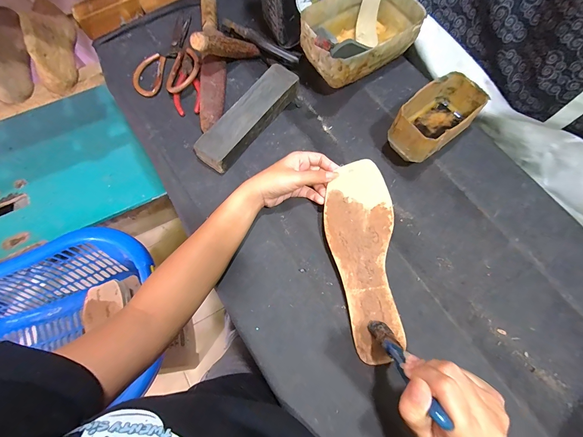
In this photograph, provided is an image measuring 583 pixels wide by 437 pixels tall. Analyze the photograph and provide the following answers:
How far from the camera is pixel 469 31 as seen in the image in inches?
21.80

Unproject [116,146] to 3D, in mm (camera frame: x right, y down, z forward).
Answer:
(-455, -186, 751)

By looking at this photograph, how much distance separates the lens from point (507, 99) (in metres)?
0.53

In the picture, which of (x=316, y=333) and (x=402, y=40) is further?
(x=402, y=40)

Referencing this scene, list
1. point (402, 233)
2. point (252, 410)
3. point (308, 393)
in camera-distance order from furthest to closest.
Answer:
1. point (402, 233)
2. point (308, 393)
3. point (252, 410)

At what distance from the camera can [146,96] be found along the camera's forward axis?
474 mm

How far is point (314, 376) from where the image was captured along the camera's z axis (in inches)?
13.38

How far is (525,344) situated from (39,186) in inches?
40.77

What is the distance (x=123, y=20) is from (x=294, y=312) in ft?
2.06

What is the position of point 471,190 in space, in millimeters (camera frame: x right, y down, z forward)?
(263, -41, 422)

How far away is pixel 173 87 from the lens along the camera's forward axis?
0.47 meters

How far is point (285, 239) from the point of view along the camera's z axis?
40.5 cm

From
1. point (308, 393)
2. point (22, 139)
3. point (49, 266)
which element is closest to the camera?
point (308, 393)

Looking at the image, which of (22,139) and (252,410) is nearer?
(252,410)

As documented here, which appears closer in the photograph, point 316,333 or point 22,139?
point 316,333

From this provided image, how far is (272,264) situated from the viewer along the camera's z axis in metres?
0.39

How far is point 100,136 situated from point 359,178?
0.73 metres

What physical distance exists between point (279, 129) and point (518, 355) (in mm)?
456

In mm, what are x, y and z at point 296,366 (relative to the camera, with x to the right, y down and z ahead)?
(6, 176, 344)

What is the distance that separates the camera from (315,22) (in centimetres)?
47.2

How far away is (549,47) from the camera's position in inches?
17.23

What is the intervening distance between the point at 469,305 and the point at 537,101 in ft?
1.23

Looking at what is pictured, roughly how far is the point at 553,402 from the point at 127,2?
3.028 feet
